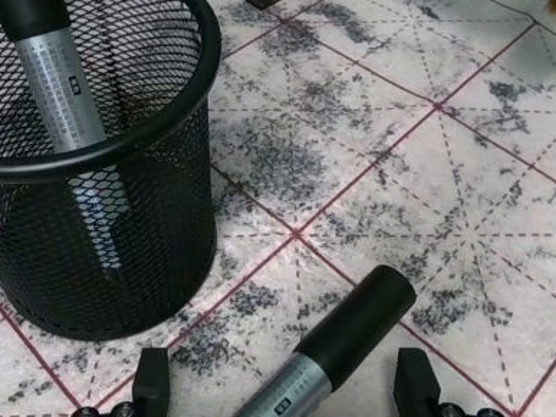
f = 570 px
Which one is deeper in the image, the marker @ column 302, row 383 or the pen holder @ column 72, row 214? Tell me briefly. Farther: the marker
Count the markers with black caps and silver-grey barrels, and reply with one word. Two
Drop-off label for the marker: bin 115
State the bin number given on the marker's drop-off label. The marker's drop-off label gives bin 115.
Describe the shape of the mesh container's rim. The rim is round.
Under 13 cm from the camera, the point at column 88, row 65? No.
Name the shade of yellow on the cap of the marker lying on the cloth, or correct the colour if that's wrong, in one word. Black
